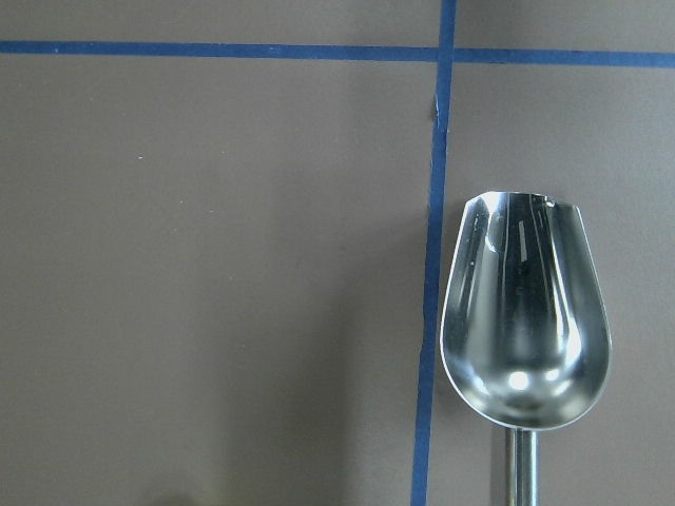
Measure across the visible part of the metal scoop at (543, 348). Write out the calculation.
Actual span ≈ 10.1 cm
Edges: (440, 348), (610, 348)
Span in the image = 610 - 440 = 170 px
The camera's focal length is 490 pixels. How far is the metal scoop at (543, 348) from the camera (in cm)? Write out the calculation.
Distance from the camera = focal length * actual span / span in the image = 490 * 10.1 / 170 = 29.1 cm
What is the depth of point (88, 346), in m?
0.351
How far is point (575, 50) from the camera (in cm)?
33.2
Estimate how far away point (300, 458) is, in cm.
33.6
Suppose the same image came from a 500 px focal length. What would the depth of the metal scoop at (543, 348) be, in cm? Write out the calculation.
Distance from the camera = focal length * actual span / span in the image = 500 * 10.1 / 170 = 29.7 cm
